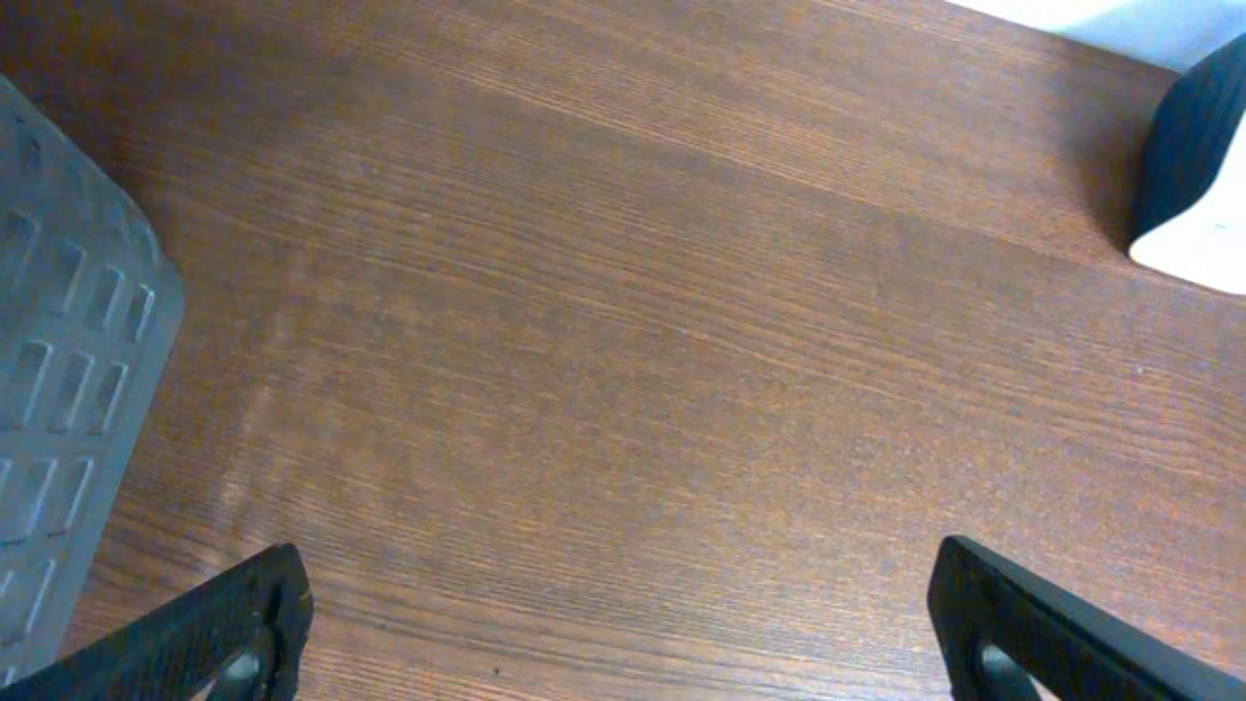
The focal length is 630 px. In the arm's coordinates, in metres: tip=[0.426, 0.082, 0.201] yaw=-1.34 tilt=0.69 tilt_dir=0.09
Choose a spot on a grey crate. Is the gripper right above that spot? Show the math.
Grey crate: pixel (88, 275)
Going straight down, the gripper lands at: (572, 520)
Gap right in the image ≈ -0.170 m
Gap up in the image ≈ 0.083 m
Image right, in the arm's axes = (cos(yaw), sin(yaw)) = (cos(-1.34), sin(-1.34)) = (0.229, -0.973)
Image up, in the arm's axes = (-sin(yaw), cos(yaw)) = (0.973, 0.229)
Move = gap right × image right + gap up × image up = -0.170 × (0.229, -0.973) + 0.083 × (0.973, 0.229) = (0.042, 0.184) m
Goal = tip + move = (0.426, 0.082) + (0.042, 0.184) = (0.468, 0.266) m
Length of the move = √(0.042² + 0.184²) = 0.189 m
Lined up (within 0.02 m)? 0.189 ≥ 0.02, so no
